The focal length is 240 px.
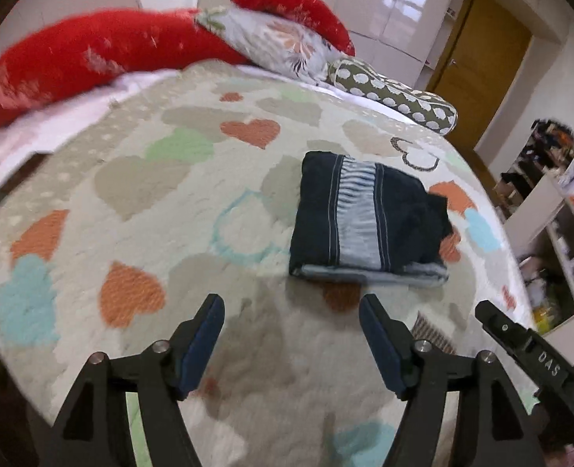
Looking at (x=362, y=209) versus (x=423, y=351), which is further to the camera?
(x=362, y=209)

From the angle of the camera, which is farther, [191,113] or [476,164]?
[476,164]

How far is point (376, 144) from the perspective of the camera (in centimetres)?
40.2

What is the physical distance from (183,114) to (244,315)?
34.3cm

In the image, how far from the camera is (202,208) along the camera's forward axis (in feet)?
0.741

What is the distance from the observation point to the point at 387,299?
7.99 inches

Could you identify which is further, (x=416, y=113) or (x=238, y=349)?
(x=416, y=113)

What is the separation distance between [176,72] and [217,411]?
657 mm

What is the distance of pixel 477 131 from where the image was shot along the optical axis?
2.114m

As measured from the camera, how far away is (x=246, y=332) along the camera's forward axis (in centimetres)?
16.2

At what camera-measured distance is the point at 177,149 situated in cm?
28.0

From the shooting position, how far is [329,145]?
357mm

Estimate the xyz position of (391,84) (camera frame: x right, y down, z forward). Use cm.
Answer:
(31.9, -45.8, 58.0)

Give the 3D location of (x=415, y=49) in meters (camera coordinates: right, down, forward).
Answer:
(1.073, -1.551, 1.354)

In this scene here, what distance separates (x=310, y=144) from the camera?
1.130 ft

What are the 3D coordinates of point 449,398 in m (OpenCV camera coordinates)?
(0.146, 0.149, 0.140)

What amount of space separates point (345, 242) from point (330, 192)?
58 mm

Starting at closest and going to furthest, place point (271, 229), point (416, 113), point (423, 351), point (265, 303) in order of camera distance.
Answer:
point (423, 351) < point (265, 303) < point (271, 229) < point (416, 113)

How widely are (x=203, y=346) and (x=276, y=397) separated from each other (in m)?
0.089

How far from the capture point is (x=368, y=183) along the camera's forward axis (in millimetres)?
224

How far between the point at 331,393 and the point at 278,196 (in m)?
0.197

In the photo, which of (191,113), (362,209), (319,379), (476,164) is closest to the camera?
(319,379)

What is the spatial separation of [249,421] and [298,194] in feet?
0.739
